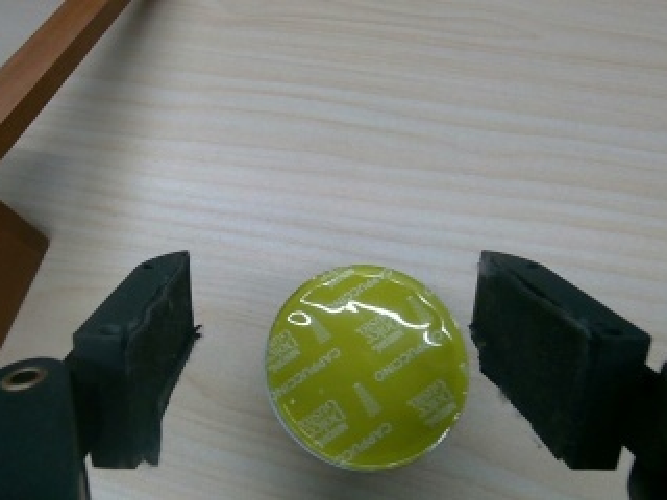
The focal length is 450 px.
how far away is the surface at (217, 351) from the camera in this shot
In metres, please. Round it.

About 0.15 m.

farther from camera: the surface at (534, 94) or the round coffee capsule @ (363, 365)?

The surface at (534, 94).

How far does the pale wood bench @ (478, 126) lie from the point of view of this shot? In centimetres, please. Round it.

About 20 cm.

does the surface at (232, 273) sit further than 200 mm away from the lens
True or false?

False.

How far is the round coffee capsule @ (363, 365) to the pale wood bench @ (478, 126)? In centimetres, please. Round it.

About 13 cm.

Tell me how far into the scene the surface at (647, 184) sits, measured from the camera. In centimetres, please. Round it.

About 19 cm.

